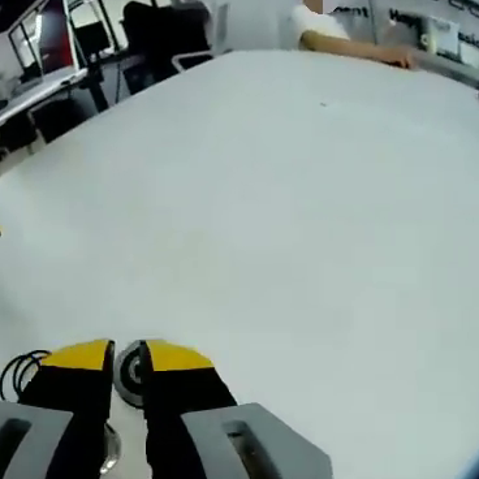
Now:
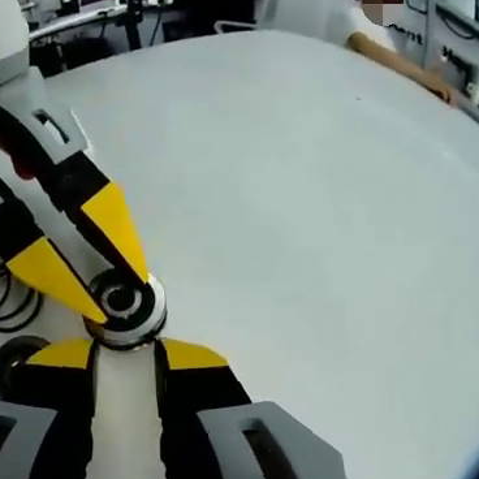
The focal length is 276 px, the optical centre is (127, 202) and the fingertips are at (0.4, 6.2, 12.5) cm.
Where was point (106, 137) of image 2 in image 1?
[91, 200]
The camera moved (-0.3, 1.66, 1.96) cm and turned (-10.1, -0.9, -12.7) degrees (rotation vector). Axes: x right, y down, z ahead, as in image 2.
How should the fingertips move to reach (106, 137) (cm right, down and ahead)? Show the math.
Match in image 1: (91, 200)
Lens distortion: too large to triangulate
Depth by eye ≈ 28.2 cm
Right of the camera ≈ -2.2 cm
Down from the camera ≈ -6.9 cm
From the fingertips = (right, down, depth) − fingertips = (-2.2, -6.9, 28.2) − (0.4, 6.2, 12.5) = (-2.6, -13.1, 15.7) cm
Is that point where the fingertips would close? no
